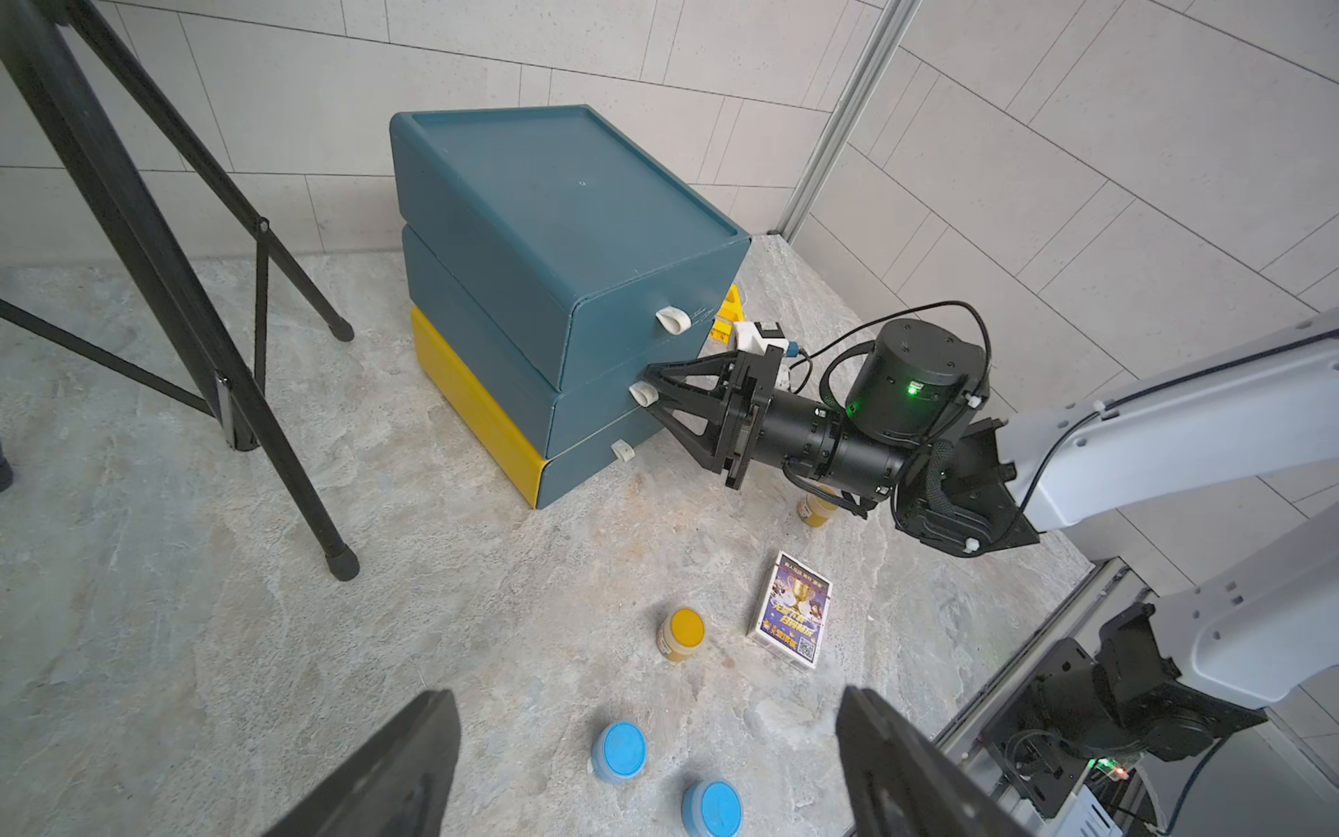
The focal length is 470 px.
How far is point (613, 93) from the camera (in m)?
0.566
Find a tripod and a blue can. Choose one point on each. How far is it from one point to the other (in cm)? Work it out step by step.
Tripod: at (123, 204), depth: about 20.2 cm
Blue can: at (704, 794), depth: about 31.6 cm
Gap in the image plane: about 41.5 cm
Depth gap = 31.6 - 20.2 = 11.4 cm
Total distance = sqrt(gap in the image plane^2 + depth gap^2) = sqrt(41.5^2 + 11.4^2) = 43.0 cm
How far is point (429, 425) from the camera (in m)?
0.436
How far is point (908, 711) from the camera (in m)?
0.418
